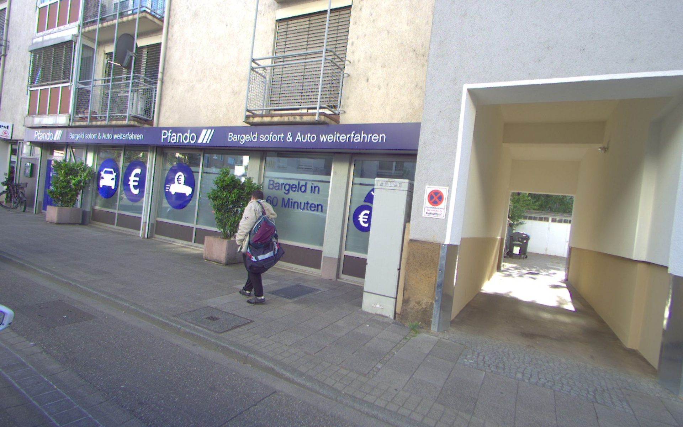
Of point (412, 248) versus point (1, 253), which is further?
point (1, 253)

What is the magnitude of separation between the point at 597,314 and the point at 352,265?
4951 millimetres

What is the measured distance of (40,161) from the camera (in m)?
12.6

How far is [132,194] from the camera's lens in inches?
404

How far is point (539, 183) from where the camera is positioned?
13.1 meters

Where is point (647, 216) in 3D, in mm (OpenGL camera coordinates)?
(4223, 89, -4873)

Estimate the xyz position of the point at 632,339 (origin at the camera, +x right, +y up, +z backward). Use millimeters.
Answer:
(4063, -1576, -4931)

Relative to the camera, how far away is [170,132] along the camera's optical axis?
28.4ft

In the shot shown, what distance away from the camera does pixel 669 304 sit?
13.6ft

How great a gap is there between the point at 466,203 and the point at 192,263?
5416 mm

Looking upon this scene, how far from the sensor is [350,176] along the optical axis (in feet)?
22.6

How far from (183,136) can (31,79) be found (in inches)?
325

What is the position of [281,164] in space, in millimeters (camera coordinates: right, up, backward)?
(-1486, 1355, -8512)

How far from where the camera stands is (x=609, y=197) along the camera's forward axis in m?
7.13

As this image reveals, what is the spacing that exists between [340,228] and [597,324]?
4814 millimetres

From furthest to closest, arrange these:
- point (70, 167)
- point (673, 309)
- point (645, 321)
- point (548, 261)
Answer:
point (548, 261), point (70, 167), point (645, 321), point (673, 309)

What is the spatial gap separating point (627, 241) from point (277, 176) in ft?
21.9

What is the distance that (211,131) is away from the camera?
799 centimetres

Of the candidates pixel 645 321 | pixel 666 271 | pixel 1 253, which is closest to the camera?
pixel 666 271

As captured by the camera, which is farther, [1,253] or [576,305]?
[576,305]

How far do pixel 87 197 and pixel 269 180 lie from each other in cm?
736

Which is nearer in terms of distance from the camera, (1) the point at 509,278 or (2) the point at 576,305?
(2) the point at 576,305

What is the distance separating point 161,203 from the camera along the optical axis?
979 cm
